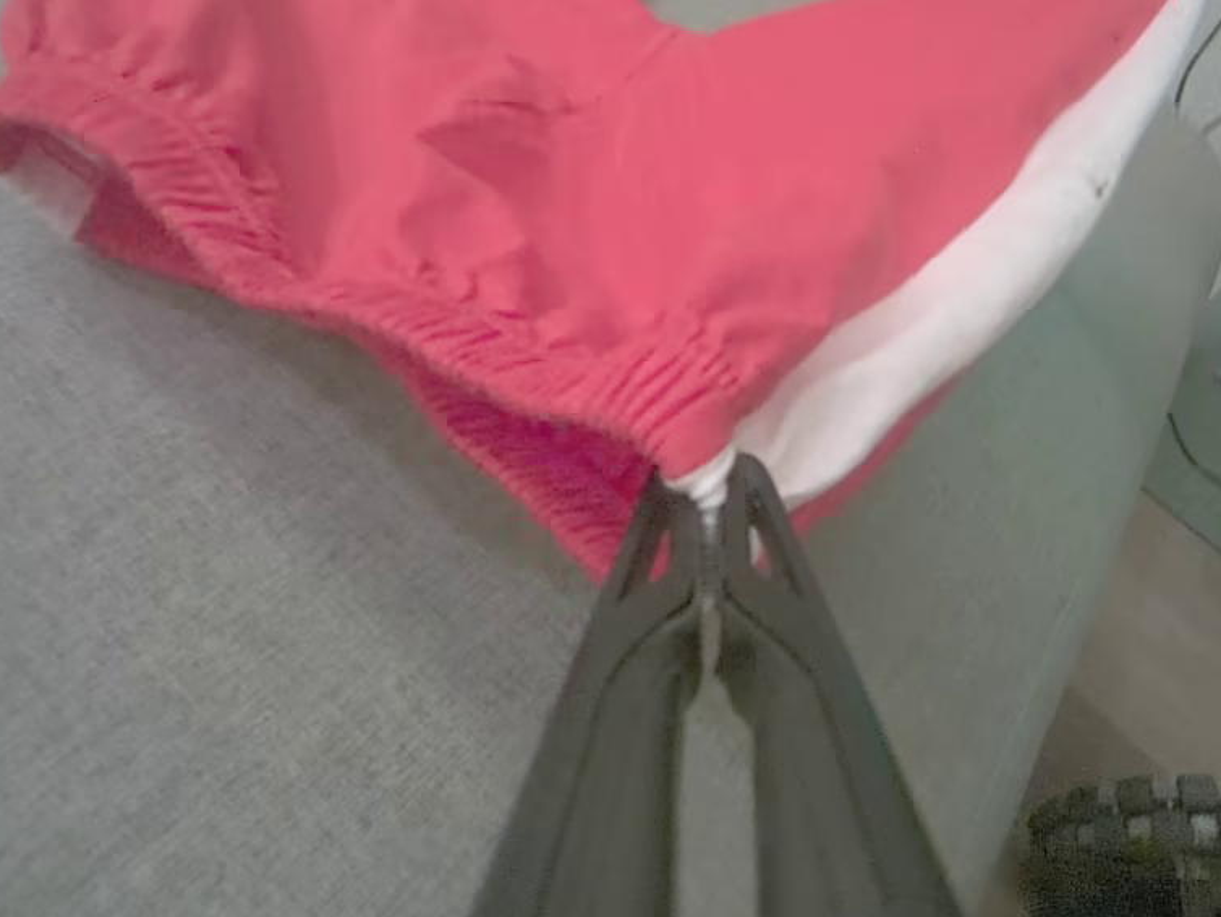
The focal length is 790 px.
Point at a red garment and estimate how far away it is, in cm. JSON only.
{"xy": [400, 161], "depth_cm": 19.8}
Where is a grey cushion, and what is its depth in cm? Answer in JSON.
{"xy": [127, 622], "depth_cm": 14.8}
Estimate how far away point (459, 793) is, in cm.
15.6
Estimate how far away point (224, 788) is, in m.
0.140
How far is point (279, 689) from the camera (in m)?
0.152
